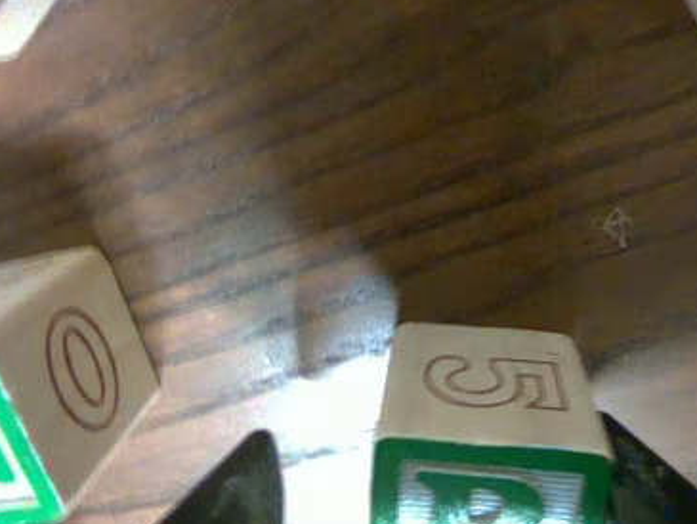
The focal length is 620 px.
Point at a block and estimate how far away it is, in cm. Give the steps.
Location: (489, 446)
Endpoints: (376, 458), (610, 470)
Size in the image = √((610 - 376)² + (470 - 458)²) = 234 px
True size ≈ 3.0 cm
Depth = focal length · true size / size in the image = 620 · 3.0 / 234 = 7.9 cm
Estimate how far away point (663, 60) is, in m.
0.087
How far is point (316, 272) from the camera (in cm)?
10.2
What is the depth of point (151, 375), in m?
0.110
